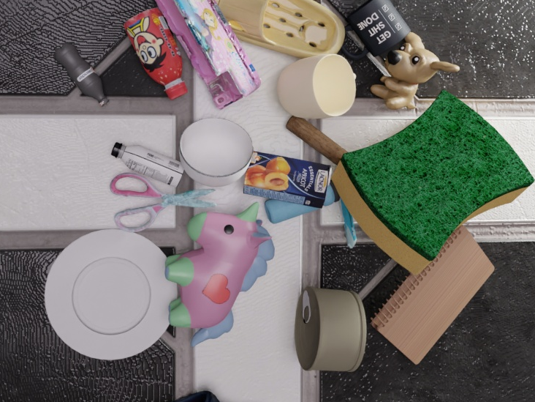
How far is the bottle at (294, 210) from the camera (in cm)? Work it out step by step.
Endpoints: (266, 213), (336, 197)
True span: about 11.6 cm
Apparent span = sqrt((336 - 266)^2 + (213 - 197)^2) = 72 px
Focal length: about 670 px
Distance from the camera = focal length * true span / apparent span = 670 * 11.6 / 72 = 107.9 cm
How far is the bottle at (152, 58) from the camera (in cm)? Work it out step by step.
Endpoints: (139, 13), (180, 96)
True span: about 14.3 cm
Apparent span = sqrt((180 - 139)^2 + (96 - 13)^2) = 93 px
Distance from the camera = focal length * true span / apparent span = 670 * 14.3 / 93 = 103.0 cm
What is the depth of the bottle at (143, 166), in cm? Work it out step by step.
Endpoints: (112, 148), (182, 176)
True span: about 11.8 cm
Apparent span = sqrt((182 - 112)^2 + (176 - 148)^2) = 75 px
Distance from the camera = focal length * true span / apparent span = 670 * 11.8 / 75 = 105.4 cm
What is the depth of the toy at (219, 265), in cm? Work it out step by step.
Endpoints: (256, 202), (178, 327)
True span: about 22.9 cm
Apparent span = sqrt((256 - 178)^2 + (327 - 202)^2) = 147 px
Distance from the camera = focal length * true span / apparent span = 670 * 22.9 / 147 = 104.4 cm
